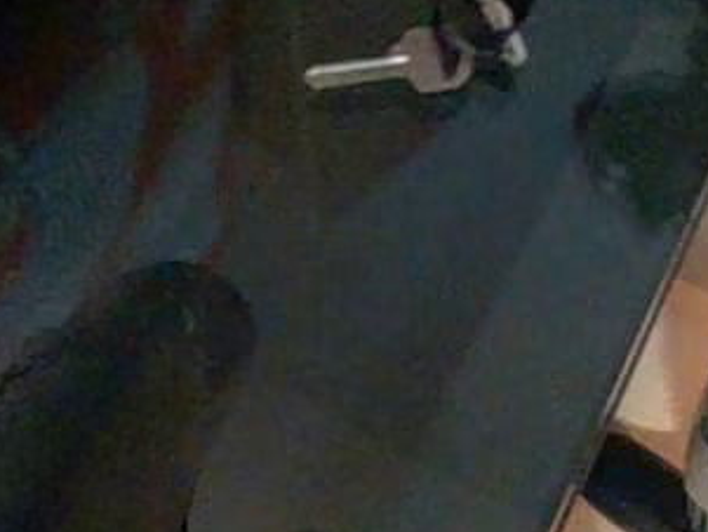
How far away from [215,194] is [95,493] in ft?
0.60

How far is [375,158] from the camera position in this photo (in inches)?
10.11

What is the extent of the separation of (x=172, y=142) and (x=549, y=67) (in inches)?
4.20

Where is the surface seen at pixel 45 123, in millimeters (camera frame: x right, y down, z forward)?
(-80, -37, 257)

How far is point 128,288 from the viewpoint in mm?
88

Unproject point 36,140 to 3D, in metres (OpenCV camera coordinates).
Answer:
(-0.082, -0.032, 0.255)

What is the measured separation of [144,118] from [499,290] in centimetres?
10.4

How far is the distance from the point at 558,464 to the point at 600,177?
0.08m

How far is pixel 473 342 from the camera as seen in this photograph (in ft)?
0.80

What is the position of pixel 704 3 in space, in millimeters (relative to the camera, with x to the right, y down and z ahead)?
(105, -79, 277)

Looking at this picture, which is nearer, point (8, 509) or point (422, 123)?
point (8, 509)

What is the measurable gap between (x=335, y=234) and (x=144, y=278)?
0.528 ft

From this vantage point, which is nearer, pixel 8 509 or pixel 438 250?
pixel 8 509

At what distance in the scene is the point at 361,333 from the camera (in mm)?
242

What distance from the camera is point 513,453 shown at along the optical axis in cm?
23.4

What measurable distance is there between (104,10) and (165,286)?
0.20 m

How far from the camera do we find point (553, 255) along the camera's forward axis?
0.825 feet

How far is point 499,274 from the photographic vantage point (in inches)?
9.80

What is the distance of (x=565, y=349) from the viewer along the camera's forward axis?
0.24 metres

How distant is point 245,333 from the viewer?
4.04 inches

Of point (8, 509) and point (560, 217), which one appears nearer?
point (8, 509)
